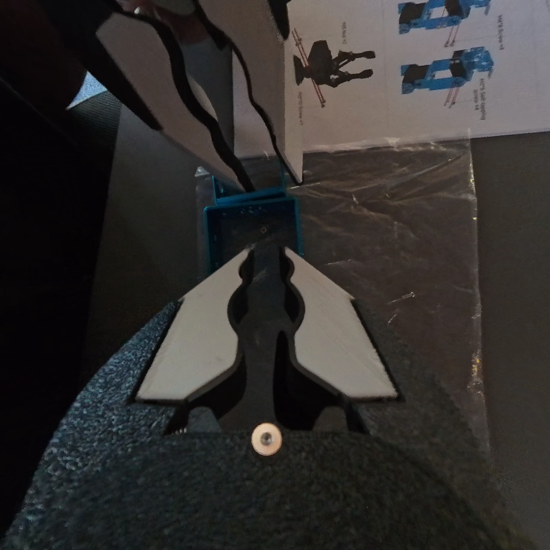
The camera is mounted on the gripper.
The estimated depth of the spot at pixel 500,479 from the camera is 6 inches.
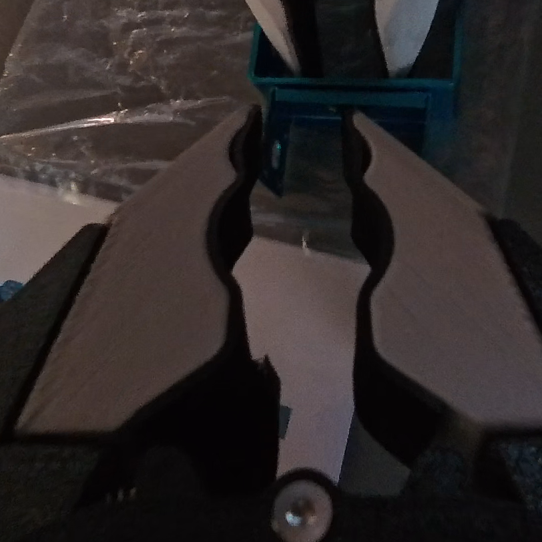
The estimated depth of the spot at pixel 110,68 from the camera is 7 inches.
